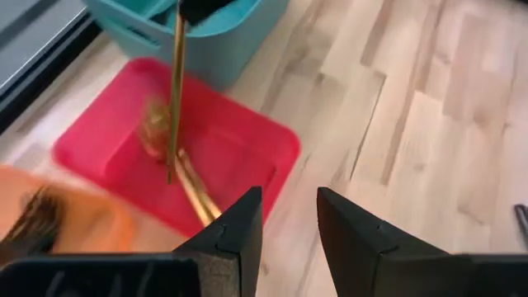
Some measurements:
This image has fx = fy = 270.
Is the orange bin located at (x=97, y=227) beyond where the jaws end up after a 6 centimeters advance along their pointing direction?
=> yes
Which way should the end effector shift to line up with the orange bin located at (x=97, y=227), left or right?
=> left
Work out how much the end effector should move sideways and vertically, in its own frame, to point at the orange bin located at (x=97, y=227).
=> left 17.6 centimeters, down 10.4 centimeters
